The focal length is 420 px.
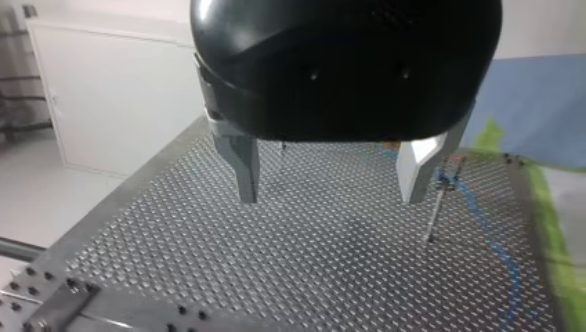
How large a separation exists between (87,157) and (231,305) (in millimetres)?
1742

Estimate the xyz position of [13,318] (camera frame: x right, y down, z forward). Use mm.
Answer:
(-372, 182, 548)

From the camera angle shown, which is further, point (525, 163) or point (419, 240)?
point (525, 163)

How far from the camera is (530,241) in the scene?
0.761 metres

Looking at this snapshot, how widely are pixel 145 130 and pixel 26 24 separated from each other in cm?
63.3

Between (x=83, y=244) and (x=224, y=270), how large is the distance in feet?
0.768

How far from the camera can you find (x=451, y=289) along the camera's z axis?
649 mm

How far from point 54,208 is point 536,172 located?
1836 millimetres

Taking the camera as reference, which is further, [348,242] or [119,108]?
[119,108]

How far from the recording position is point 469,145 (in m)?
1.073

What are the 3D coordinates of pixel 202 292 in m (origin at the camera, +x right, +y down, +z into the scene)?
(-0.138, 0.164, 0.609)

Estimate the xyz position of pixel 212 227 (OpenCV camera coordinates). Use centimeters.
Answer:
(-15.0, 8.4, 73.3)

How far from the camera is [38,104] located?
88.30 inches

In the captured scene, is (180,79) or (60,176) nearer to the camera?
(180,79)

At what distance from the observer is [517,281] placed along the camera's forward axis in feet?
2.204

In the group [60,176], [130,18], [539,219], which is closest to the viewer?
[539,219]

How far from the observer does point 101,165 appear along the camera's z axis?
2.045 meters

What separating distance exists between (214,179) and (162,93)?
3.379 feet

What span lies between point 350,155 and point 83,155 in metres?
1.568

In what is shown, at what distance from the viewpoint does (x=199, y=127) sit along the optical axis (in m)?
1.060

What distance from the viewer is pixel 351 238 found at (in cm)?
73.2

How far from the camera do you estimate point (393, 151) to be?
3.353 feet

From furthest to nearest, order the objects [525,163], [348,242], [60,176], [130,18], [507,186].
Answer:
[60,176]
[130,18]
[525,163]
[507,186]
[348,242]
